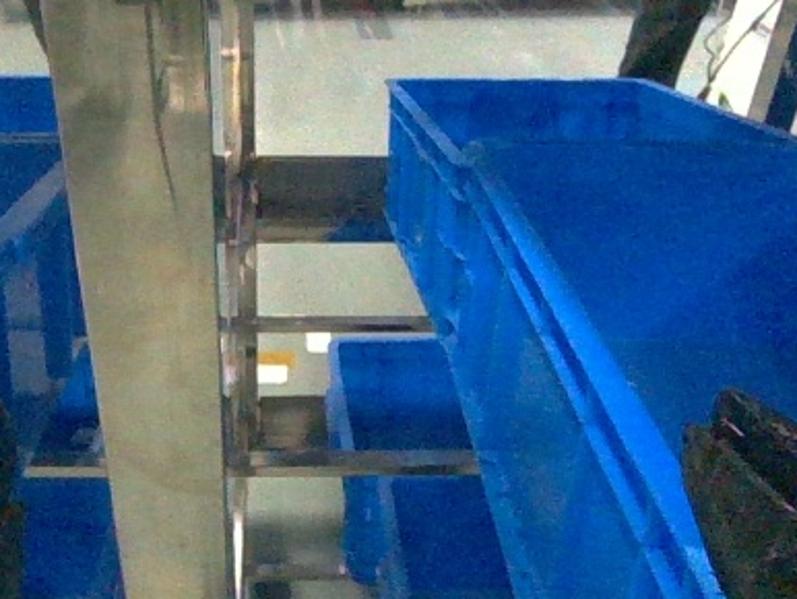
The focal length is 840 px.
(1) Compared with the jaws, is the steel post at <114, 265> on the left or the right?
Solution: left
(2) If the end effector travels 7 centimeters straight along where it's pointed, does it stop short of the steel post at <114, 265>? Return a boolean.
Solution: true
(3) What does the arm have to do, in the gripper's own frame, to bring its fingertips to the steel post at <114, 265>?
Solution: 5.5 centimeters left, then 5.3 centimeters down, then 11.2 centimeters forward
